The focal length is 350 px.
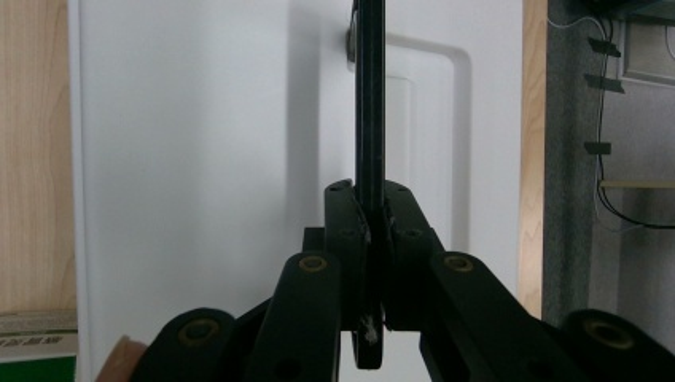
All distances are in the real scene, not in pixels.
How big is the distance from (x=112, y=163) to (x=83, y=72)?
42 mm

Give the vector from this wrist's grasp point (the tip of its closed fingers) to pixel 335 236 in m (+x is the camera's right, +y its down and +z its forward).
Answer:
(-0.009, 0.004, -0.033)

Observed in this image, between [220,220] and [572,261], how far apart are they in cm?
145.6

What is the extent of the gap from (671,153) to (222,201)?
1.93 m

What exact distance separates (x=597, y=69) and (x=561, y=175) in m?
0.43

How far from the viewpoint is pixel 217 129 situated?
0.18 metres

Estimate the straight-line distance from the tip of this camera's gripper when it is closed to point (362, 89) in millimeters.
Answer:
39

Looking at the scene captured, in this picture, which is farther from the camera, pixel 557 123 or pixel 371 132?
pixel 557 123

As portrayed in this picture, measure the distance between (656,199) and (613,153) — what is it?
30.7cm

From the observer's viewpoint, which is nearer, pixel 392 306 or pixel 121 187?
pixel 392 306

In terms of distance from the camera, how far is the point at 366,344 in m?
0.09

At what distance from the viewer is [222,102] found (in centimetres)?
17.6

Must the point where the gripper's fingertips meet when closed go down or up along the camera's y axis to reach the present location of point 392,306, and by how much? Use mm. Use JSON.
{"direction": "down", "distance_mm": 20}

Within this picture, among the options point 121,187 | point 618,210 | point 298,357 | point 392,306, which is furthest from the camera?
point 618,210

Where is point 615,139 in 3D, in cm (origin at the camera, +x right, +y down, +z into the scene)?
(107.8, -19.9, 132.8)

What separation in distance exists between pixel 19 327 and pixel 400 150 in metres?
0.27

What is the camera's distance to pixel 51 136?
0.831 feet

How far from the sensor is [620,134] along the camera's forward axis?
1.34 m

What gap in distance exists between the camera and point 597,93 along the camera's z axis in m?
1.29

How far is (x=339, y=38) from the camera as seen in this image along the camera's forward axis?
0.19m

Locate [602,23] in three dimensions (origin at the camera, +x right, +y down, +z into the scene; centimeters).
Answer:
(97.7, -61.7, 126.3)

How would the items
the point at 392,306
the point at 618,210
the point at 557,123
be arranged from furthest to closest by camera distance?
the point at 618,210 > the point at 557,123 > the point at 392,306

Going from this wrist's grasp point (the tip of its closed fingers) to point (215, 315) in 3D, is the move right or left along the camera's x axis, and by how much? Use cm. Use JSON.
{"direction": "left", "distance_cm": 3.0}

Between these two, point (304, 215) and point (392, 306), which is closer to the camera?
point (392, 306)

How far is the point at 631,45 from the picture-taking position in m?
1.32

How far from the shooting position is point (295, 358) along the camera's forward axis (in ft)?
0.16

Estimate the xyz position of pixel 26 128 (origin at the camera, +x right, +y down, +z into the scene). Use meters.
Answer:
(-0.225, -0.045, 0.249)
